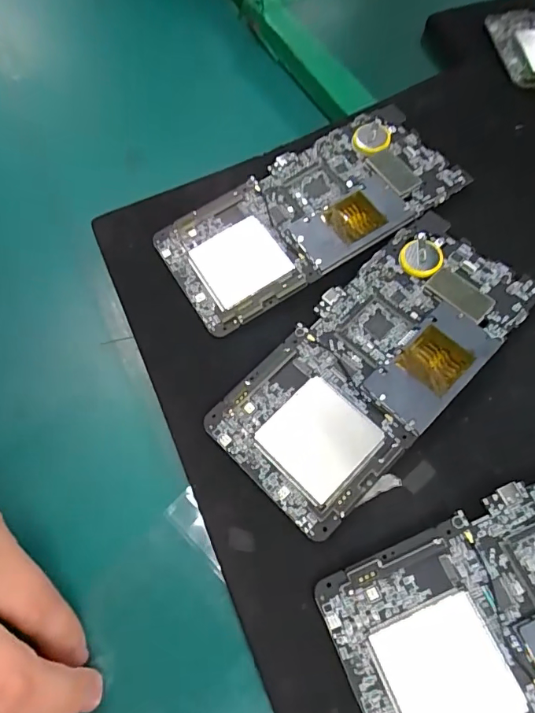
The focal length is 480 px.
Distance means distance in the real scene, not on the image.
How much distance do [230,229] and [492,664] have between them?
8.57 inches

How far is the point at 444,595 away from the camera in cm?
17.9

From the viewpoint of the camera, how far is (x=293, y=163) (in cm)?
26.0

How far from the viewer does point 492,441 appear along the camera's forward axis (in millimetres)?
208

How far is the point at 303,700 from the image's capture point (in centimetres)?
17.3

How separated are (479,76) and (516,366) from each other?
0.571 feet

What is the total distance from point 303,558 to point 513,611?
0.08 metres

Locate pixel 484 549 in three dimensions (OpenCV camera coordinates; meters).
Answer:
(0.083, 0.074, 0.184)

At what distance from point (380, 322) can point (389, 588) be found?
0.368 ft

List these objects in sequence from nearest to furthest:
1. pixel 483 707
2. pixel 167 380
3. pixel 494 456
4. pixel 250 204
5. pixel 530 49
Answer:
pixel 483 707
pixel 494 456
pixel 167 380
pixel 250 204
pixel 530 49

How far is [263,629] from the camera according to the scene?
0.18 meters

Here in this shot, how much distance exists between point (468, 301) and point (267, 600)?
155 millimetres

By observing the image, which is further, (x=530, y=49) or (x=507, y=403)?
(x=530, y=49)

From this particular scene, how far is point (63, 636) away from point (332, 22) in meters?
0.40

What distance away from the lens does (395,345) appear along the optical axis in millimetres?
218

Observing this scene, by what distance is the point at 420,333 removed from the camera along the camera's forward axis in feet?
0.71

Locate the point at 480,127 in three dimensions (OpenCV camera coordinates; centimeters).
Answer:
(11.3, -12.1, 25.5)

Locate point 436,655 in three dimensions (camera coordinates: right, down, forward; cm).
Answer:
(6.1, 10.8, 17.3)

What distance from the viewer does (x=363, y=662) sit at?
0.17 meters

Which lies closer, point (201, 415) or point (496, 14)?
point (201, 415)

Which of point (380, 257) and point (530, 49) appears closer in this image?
point (380, 257)

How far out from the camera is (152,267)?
249 millimetres

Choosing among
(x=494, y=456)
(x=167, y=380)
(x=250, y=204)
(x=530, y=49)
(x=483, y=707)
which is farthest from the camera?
(x=530, y=49)
